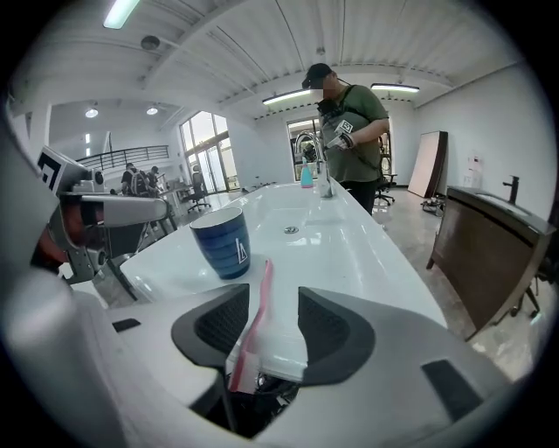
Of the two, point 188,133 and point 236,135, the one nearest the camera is point 236,135.
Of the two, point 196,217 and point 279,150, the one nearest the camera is point 196,217.
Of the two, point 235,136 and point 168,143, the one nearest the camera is point 235,136.
